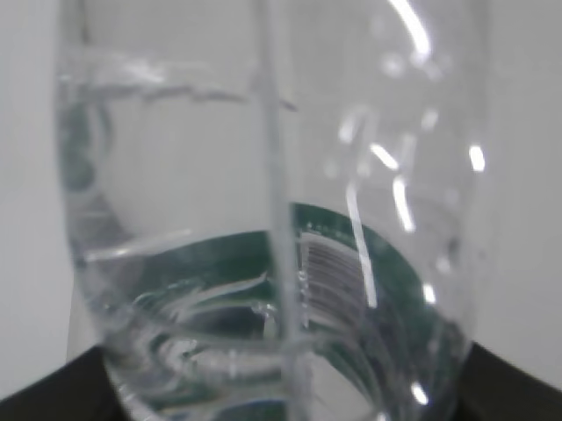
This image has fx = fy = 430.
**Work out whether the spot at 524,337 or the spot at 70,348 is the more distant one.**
The spot at 70,348.

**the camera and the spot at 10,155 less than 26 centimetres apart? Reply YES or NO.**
NO.

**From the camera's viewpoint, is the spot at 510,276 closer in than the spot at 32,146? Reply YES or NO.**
YES.

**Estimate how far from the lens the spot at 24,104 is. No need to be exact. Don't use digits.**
Forty centimetres.

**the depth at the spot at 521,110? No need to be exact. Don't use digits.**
Thirty-five centimetres.

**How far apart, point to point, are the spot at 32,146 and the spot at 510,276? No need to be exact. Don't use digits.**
Forty-three centimetres.

